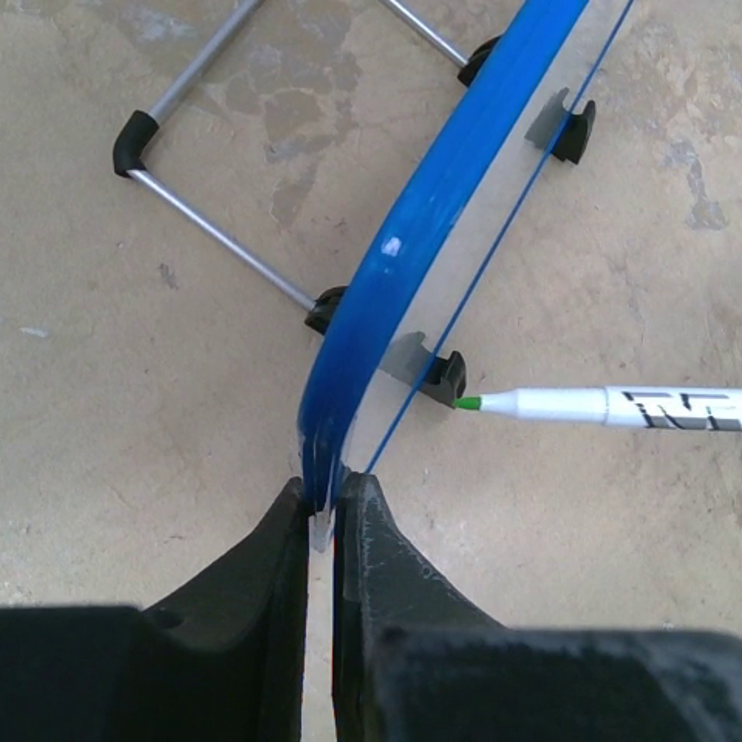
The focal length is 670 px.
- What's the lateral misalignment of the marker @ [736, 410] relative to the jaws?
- 92mm right
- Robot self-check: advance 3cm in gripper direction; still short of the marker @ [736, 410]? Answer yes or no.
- no
